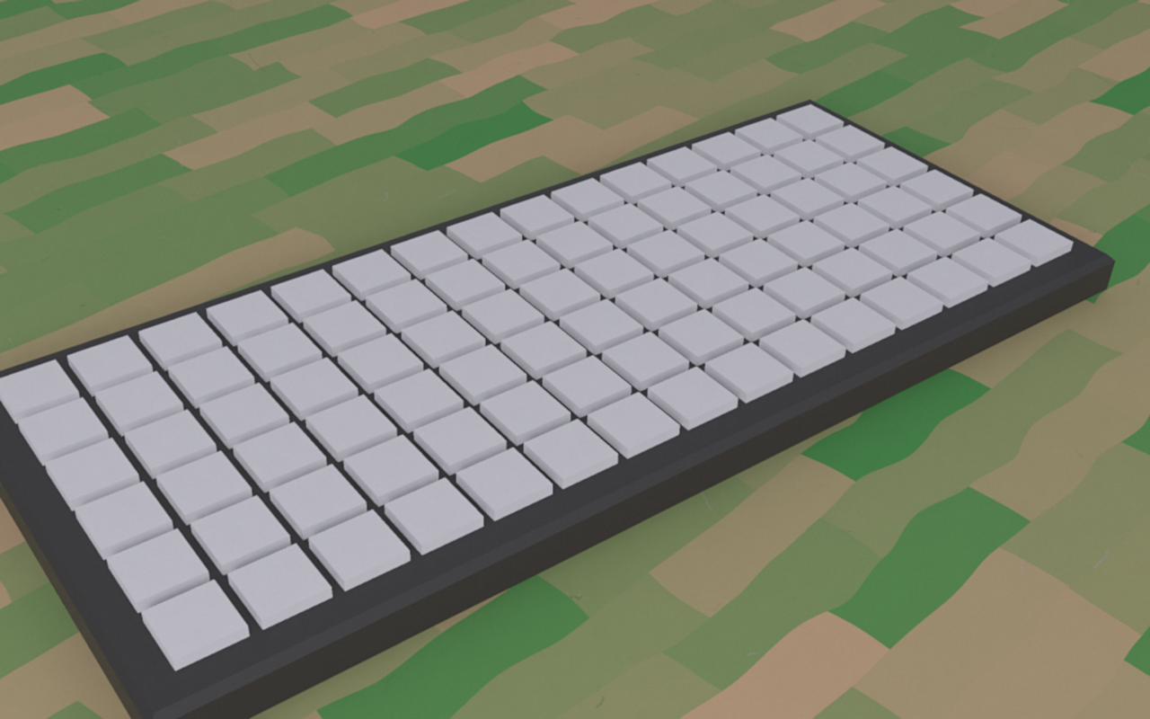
The camera is separated from the keyboard near column 493, row 397 by 34 cm.
In this image, the depth of the point at column 515, row 303 is roughly 38 cm.
The distance from the camera to the point at column 181, row 323 exceeds that to the point at column 482, row 599 by 6 cm.
The front-to-back separation from the point at column 0, row 562 back to the point at column 738, row 137 is 15 cm.
From the viewpoint of this photo, the point at column 490, row 115 is 51 cm away.
The distance between the lens and the point at column 255, row 170 is 47 cm.
The 3D distance between the point at column 482, row 599 and the keyboard near column 493, row 397 comes to 6 cm.
